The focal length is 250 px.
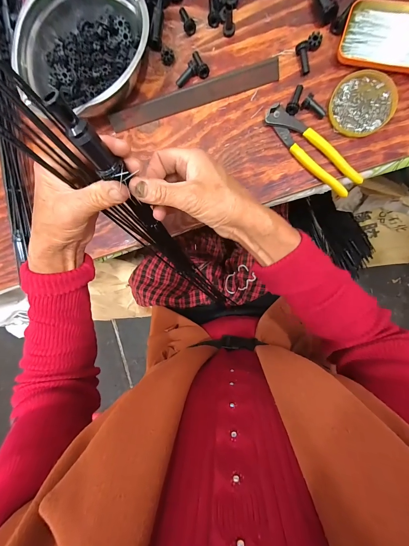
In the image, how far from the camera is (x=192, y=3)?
383mm

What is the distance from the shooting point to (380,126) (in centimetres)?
34.5

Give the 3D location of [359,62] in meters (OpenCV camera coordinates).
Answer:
(0.217, -0.293, 0.345)

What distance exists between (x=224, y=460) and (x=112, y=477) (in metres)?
0.073

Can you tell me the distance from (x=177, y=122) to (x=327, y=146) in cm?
23.0

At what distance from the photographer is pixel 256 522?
5.34 inches

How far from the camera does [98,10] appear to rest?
383mm

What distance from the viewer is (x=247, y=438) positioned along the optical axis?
184mm

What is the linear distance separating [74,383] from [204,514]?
0.216 m

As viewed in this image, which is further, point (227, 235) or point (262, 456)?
point (227, 235)

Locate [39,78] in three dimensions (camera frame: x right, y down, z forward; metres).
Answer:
(-0.270, -0.318, 0.405)

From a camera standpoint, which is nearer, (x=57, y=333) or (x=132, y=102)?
(x=57, y=333)

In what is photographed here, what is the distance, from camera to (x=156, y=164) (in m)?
0.249

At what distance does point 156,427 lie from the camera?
17.6 cm

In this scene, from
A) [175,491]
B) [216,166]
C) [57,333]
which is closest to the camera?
[175,491]

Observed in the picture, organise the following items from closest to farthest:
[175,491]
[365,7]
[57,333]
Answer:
[175,491]
[57,333]
[365,7]

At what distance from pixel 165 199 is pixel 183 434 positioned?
0.198 meters

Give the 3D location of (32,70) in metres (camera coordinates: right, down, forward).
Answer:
(-0.269, -0.316, 0.386)

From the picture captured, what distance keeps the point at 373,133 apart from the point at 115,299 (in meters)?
0.811

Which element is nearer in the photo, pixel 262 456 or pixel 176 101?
pixel 262 456

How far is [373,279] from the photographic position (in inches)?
42.20

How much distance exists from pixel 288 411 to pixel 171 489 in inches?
3.71

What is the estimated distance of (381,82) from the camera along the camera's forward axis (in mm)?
344
